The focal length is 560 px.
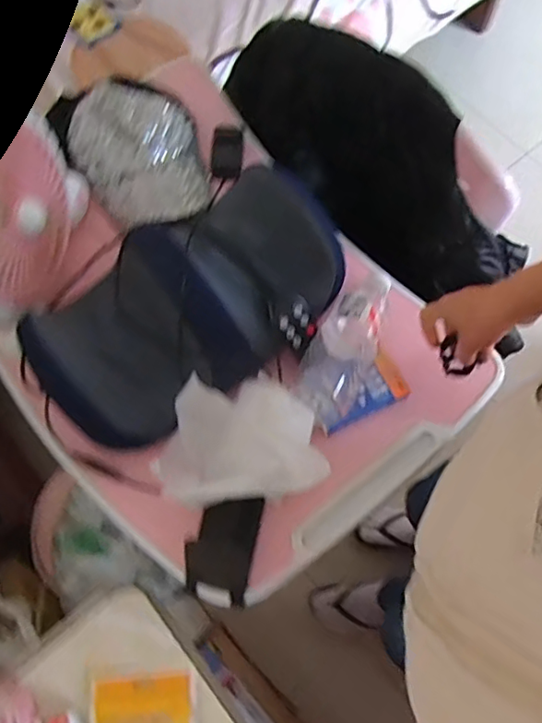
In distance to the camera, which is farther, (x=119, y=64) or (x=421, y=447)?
(x=119, y=64)

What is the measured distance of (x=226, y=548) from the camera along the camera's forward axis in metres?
0.60

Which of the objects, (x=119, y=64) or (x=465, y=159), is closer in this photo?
(x=465, y=159)

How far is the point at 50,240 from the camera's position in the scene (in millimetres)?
658

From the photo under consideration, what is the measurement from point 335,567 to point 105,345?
815 millimetres

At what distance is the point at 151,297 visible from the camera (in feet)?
1.89

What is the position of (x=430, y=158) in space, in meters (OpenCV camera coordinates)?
(0.190, -0.242, 0.670)

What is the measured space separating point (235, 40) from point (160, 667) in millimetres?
1099

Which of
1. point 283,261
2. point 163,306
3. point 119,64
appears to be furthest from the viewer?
point 119,64

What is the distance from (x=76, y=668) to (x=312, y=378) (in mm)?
410

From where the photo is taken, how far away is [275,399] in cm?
61.5

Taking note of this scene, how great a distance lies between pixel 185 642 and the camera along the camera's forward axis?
0.66 metres

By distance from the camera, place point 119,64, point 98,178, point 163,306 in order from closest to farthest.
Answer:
point 163,306
point 98,178
point 119,64

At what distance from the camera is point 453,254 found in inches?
28.80

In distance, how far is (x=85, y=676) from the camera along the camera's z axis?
2.004ft

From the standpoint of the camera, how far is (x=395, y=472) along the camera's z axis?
0.65 meters

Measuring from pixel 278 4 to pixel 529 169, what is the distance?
79.3 centimetres

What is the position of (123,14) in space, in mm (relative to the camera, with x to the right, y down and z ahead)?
(-286, -672, 1090)

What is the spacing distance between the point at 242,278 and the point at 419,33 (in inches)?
38.71

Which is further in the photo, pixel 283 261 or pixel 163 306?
pixel 283 261

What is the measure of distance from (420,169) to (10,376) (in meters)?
0.56

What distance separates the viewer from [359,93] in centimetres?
67.9

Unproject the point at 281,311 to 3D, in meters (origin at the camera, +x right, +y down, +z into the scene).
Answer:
(0.012, -0.058, 0.649)
